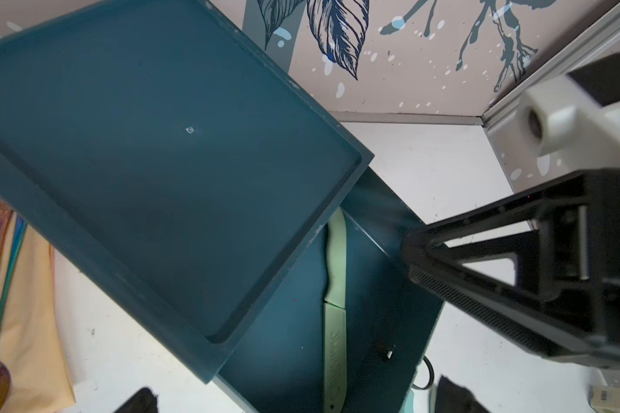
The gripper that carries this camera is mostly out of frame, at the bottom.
For the fingers to line up with the outer green knife at 338,280, the hand should shift 3.6 centimeters right.
To grasp the beige cloth at 31,341, the jaws have to slide left.
The forward offset of the beige cloth at 31,341 from the gripper's fingertips along the tool axis is 14.5 centimeters.
